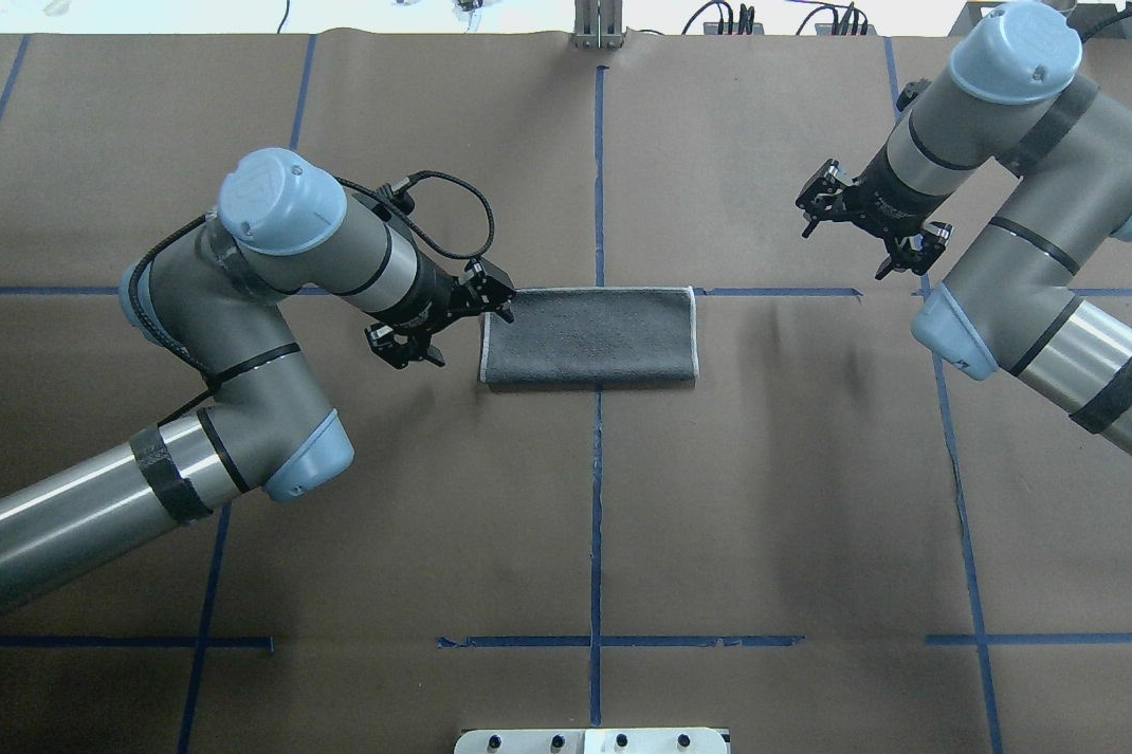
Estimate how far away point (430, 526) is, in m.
0.796
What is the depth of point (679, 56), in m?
1.027
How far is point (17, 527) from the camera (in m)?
0.500
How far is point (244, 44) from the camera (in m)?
1.027
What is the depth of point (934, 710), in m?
0.734
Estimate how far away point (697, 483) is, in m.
0.818
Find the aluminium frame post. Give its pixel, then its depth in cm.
(598, 23), 99.0 cm
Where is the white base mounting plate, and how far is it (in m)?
(530, 743), 0.706 m
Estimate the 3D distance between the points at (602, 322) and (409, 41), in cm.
51.2
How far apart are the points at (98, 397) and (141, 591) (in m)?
0.237
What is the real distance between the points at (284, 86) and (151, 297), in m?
0.560
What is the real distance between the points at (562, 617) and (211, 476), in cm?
36.9
